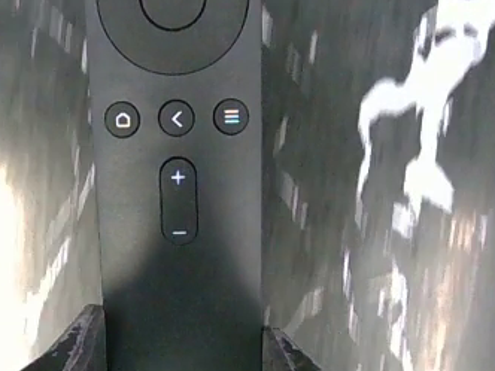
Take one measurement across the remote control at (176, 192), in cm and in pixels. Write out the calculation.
Real size ≈ 3.6 cm
Edges: (98, 193), (260, 192)
Size in pixels = √((260 - 98)² + (193 - 192)²) = 162 px
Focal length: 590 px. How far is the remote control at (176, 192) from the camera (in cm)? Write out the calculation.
Depth = focal length × real size / size in pixels = 590 × 3.6 / 162 = 13.1 cm
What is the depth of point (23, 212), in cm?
14.9
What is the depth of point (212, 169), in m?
0.126
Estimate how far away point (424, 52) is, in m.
0.137
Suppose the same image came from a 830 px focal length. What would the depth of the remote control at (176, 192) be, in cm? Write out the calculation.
Depth = focal length × real size / size in pixels = 830 × 3.6 / 162 = 18.4 cm
